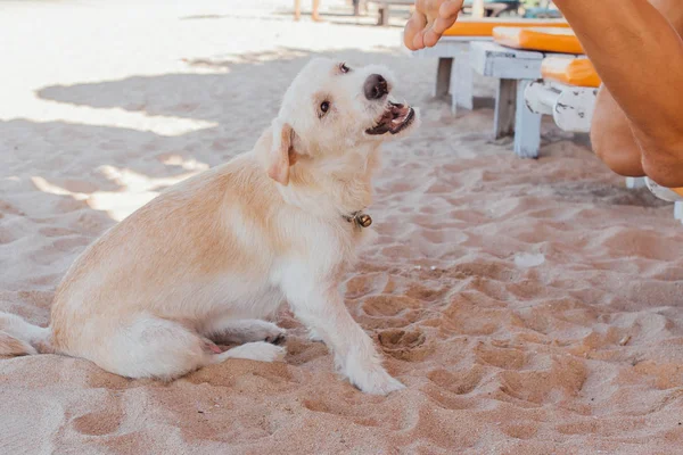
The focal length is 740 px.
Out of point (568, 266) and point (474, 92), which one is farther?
point (474, 92)

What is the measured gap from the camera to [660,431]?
2340 mm

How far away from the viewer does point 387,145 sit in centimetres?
676

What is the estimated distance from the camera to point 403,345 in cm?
326

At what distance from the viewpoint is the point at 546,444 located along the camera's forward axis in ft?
7.49

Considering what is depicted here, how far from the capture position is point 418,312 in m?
3.52

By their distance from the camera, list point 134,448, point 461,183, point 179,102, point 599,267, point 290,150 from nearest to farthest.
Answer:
1. point 134,448
2. point 290,150
3. point 599,267
4. point 461,183
5. point 179,102

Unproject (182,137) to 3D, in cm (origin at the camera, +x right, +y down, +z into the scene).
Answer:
(-151, -86, 707)

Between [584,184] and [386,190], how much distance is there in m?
1.47

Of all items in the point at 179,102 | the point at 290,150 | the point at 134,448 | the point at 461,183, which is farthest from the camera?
the point at 179,102

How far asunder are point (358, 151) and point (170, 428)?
1.27m

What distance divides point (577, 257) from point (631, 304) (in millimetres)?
649

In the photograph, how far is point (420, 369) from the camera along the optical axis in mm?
2959

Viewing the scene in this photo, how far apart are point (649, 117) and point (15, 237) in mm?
3480

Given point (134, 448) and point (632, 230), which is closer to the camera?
point (134, 448)

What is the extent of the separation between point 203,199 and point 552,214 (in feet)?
8.90

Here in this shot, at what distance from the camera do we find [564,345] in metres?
3.15

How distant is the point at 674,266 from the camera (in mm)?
3963

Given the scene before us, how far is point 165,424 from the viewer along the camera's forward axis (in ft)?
7.89

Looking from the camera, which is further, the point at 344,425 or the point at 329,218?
the point at 329,218

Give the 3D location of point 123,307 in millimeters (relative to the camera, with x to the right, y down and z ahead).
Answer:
(-832, 306, 2842)

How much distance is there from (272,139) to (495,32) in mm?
4317

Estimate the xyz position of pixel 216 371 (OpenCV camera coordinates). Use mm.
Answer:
(-484, 559, 2893)
